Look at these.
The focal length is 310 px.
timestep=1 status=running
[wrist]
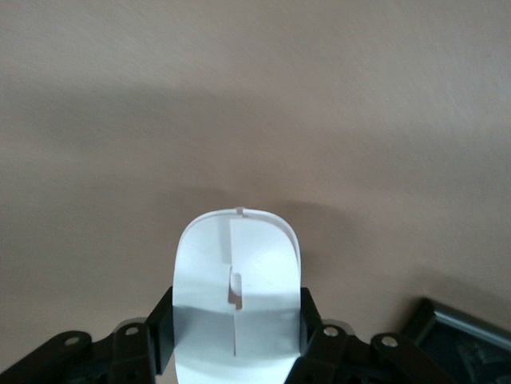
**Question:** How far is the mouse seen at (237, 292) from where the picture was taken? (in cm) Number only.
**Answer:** 12.4

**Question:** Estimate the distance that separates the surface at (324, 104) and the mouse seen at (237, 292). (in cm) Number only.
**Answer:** 9.9

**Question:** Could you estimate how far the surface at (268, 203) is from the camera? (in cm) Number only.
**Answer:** 17.3

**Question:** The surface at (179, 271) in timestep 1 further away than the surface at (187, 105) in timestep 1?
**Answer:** no

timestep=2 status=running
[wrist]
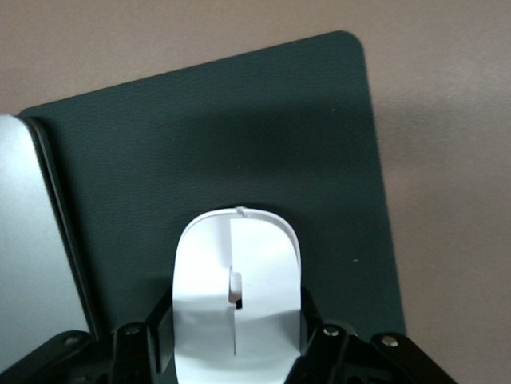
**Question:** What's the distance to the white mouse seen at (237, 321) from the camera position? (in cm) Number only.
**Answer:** 12.6

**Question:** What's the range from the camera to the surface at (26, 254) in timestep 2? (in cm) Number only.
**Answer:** 14.4

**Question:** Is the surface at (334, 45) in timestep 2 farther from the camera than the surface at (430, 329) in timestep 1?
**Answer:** no

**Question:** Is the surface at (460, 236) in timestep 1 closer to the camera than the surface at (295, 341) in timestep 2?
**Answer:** no

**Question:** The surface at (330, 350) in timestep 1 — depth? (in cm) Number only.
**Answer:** 10.3

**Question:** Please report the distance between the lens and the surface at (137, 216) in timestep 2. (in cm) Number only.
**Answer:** 15.2

